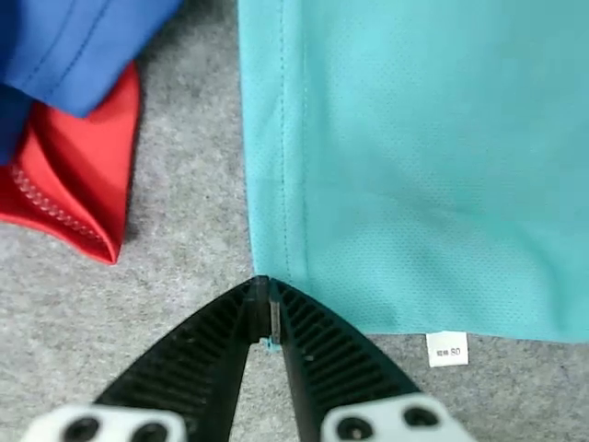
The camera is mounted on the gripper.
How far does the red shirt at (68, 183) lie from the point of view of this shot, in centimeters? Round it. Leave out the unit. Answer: 13
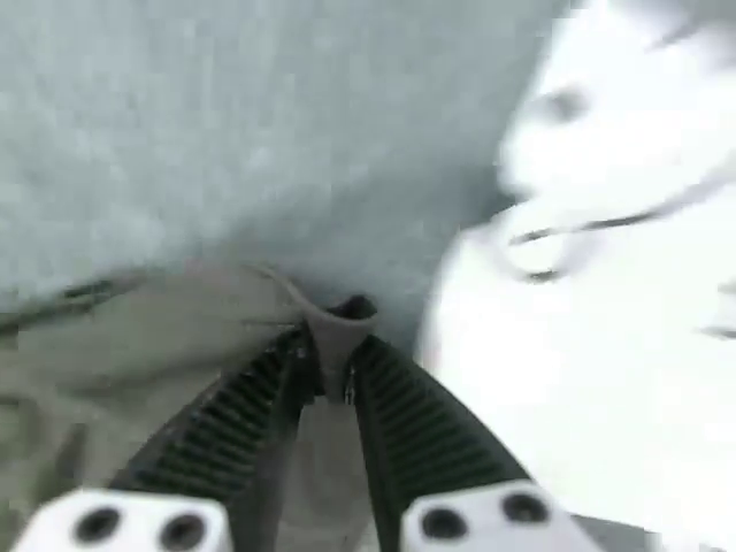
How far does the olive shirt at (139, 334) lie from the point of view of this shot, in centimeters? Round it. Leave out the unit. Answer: 17
